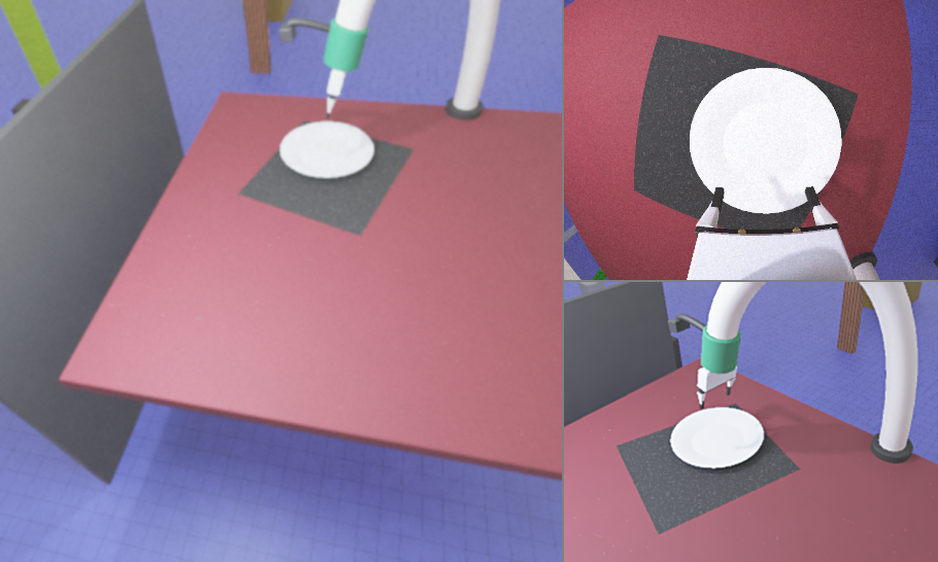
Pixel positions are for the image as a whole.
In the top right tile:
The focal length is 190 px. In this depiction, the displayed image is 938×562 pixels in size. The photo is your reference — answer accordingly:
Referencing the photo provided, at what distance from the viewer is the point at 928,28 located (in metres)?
0.708

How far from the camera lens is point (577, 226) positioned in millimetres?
405

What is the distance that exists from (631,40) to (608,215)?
41.2cm

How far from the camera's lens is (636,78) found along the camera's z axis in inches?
10.10

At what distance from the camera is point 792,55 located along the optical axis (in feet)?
0.766

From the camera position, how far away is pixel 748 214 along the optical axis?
1.002 feet

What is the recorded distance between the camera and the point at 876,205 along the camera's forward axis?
290 mm

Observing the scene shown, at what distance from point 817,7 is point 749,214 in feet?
1.146

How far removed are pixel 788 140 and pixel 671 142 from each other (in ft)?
0.591

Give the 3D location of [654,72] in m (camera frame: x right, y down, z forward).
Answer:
(-0.154, -0.102, 0.252)

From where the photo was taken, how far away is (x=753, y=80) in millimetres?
231

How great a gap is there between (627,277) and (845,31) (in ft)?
3.027

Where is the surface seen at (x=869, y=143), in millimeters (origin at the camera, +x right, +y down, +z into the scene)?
(190, 11, 259)

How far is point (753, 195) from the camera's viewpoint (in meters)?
0.281
